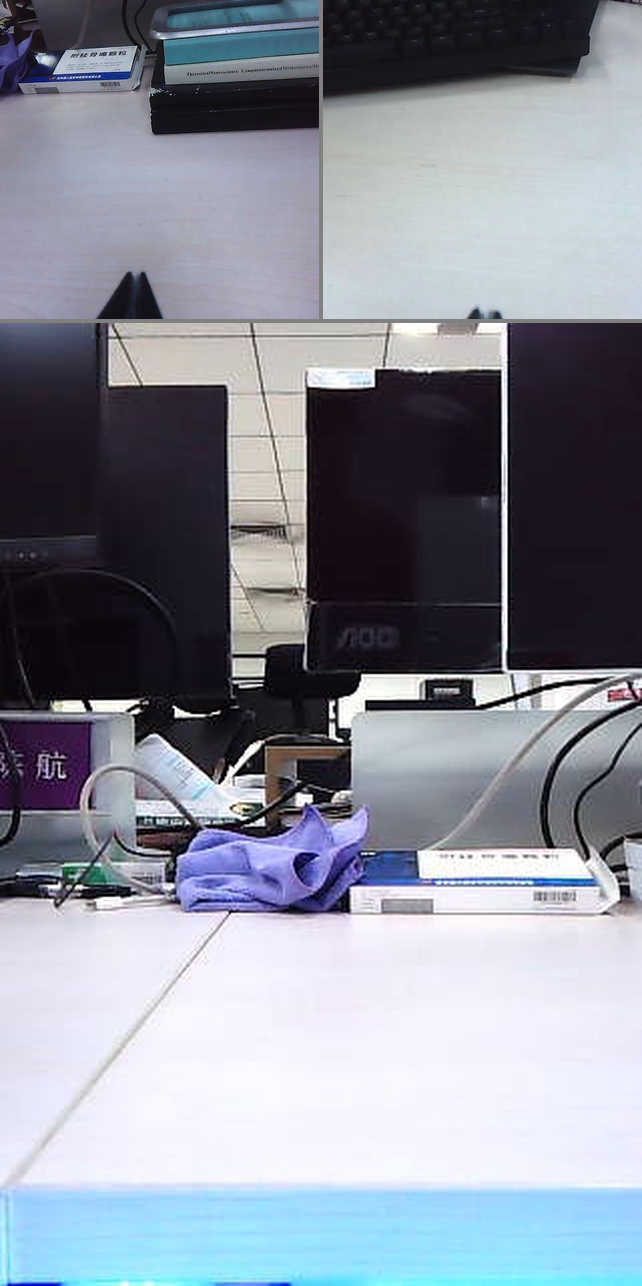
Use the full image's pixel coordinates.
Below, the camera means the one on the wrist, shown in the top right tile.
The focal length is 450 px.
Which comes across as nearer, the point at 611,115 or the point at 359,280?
the point at 359,280

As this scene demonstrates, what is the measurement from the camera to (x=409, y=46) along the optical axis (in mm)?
375

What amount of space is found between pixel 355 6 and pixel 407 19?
0.187 ft

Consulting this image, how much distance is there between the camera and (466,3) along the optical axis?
420 millimetres

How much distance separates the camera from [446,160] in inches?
12.71

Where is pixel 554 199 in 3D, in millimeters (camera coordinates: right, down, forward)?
(46, 26, 288)

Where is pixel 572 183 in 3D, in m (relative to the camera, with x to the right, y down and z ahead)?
(0.060, 0.016, 0.298)

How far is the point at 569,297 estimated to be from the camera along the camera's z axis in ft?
0.77

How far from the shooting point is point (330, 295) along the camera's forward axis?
0.813 ft

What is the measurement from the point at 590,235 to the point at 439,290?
9.2cm

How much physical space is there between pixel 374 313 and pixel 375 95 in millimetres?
208

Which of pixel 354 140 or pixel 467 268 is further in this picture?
pixel 354 140

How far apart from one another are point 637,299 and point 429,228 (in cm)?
12.5

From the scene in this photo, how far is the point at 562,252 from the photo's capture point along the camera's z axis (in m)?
0.26

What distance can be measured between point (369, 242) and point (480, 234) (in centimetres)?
6.4

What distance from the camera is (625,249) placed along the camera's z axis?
0.25 metres

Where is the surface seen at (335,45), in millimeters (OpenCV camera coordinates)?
(-120, -94, 381)

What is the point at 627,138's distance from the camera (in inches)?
13.03

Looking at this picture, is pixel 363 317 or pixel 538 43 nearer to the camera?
pixel 363 317

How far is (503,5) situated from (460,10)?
0.132 ft

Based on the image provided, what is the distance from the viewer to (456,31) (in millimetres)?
392
